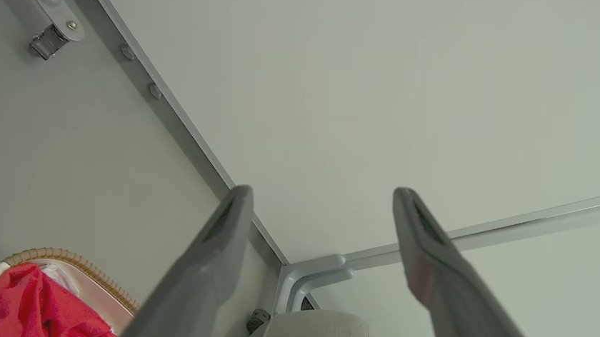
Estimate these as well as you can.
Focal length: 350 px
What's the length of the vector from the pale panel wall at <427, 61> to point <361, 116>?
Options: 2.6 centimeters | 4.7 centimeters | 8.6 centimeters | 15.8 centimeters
15.8 centimeters
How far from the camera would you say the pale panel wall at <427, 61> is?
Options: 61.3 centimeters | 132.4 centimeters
61.3 centimeters
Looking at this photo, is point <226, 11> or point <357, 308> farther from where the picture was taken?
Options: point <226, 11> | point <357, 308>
point <357, 308>
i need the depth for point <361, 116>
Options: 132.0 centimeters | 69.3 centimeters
69.3 centimeters
